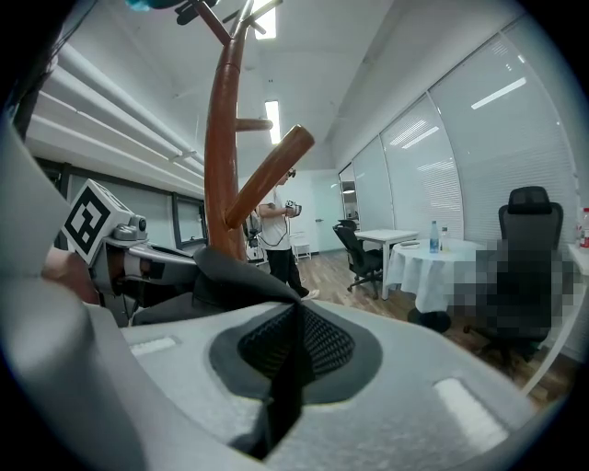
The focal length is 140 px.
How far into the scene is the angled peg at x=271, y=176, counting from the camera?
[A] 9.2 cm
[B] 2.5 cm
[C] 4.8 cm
[A] 9.2 cm

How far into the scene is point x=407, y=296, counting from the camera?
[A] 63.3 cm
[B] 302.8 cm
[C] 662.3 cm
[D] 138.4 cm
[D] 138.4 cm

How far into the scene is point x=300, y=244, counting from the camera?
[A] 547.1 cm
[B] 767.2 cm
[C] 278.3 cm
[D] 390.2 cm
[D] 390.2 cm

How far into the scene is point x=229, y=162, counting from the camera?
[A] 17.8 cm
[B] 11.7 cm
[B] 11.7 cm

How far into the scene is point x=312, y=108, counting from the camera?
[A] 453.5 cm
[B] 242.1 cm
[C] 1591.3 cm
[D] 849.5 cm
[B] 242.1 cm

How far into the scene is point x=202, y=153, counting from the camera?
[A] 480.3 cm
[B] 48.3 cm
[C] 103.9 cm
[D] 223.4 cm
[D] 223.4 cm

